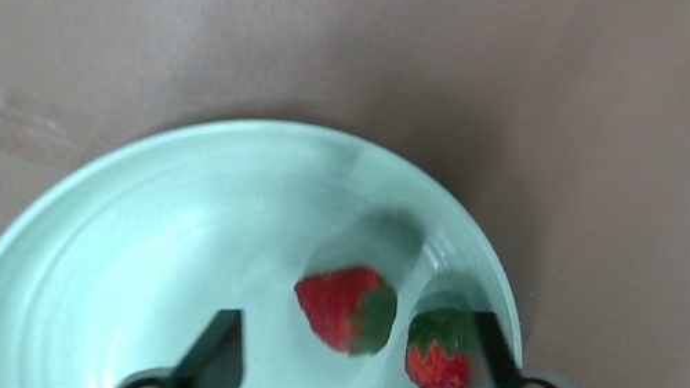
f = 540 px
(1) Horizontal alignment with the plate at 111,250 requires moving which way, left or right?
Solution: left
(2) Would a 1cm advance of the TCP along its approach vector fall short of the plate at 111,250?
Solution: yes
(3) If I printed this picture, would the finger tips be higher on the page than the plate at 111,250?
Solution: no
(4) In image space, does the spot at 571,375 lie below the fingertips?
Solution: yes
